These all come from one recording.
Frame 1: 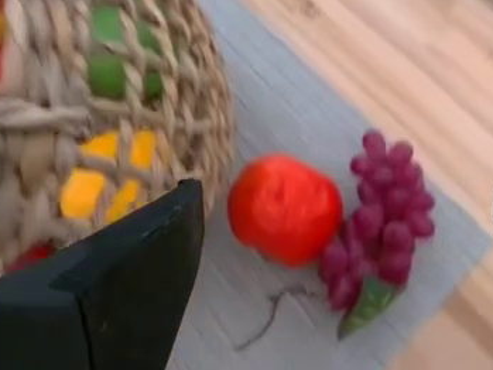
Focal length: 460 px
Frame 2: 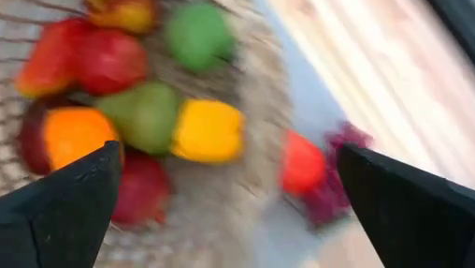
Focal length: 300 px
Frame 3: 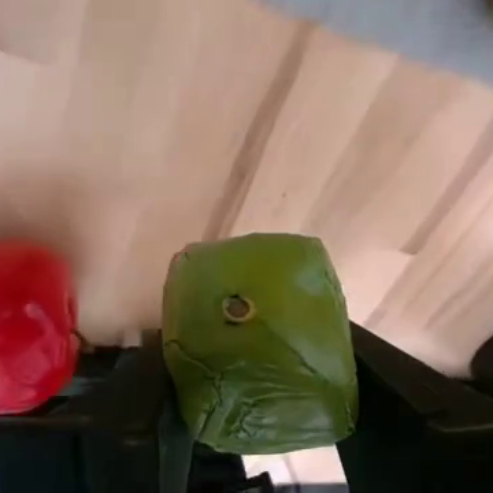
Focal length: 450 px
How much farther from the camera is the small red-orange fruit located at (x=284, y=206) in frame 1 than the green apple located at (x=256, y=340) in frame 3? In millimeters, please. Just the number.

207

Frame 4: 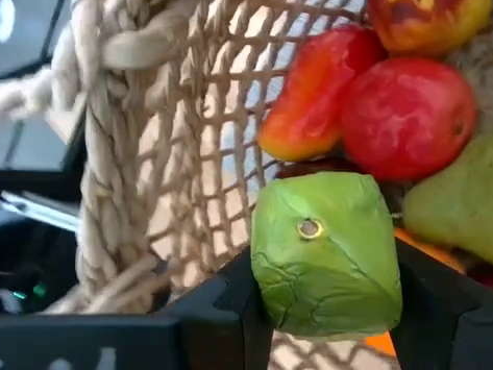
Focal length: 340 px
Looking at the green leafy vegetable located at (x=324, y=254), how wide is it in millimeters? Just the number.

32

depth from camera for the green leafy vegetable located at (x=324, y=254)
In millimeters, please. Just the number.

71

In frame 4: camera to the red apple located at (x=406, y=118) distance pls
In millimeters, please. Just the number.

187

